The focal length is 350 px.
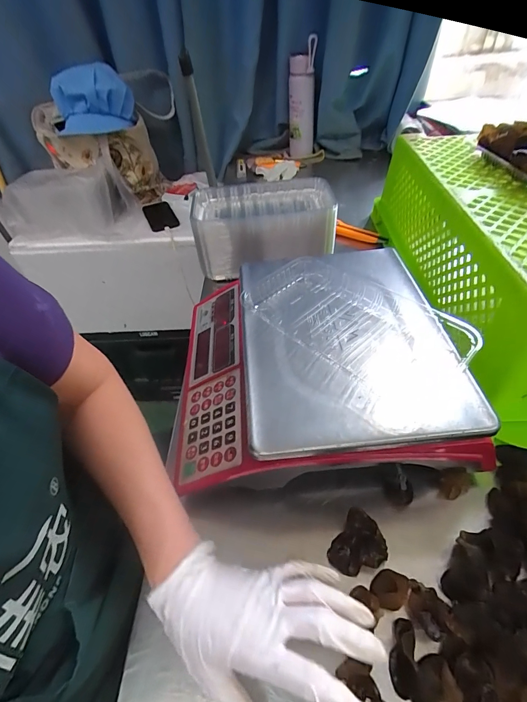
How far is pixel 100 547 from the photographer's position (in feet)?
1.061

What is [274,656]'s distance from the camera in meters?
0.238

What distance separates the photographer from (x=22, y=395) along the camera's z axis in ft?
0.709

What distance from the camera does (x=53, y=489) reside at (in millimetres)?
239

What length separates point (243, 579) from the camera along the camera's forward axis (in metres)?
0.286

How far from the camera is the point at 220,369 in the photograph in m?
0.423

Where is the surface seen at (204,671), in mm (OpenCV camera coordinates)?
(-43, 230, 251)

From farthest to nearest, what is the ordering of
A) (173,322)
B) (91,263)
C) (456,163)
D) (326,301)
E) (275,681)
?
(173,322), (91,263), (456,163), (326,301), (275,681)

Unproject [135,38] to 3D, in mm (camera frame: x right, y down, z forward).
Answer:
(-242, -593, 665)

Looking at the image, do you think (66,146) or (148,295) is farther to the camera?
(148,295)

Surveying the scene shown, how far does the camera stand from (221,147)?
90.1 cm

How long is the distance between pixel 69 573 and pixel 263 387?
22.6cm

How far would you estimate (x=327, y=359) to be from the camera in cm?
35.6

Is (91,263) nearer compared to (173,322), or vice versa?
(91,263)

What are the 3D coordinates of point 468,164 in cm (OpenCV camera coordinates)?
(26.5, -24.1, 45.4)

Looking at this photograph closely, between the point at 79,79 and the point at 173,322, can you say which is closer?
the point at 79,79

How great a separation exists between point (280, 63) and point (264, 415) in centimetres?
65.4

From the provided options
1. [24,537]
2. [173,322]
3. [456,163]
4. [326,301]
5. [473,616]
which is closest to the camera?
[24,537]

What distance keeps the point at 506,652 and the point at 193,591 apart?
228mm

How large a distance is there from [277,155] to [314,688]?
0.981 meters

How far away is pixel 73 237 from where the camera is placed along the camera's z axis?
0.838 meters

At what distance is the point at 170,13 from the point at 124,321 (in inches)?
28.12

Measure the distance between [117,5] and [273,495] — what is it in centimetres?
85.1
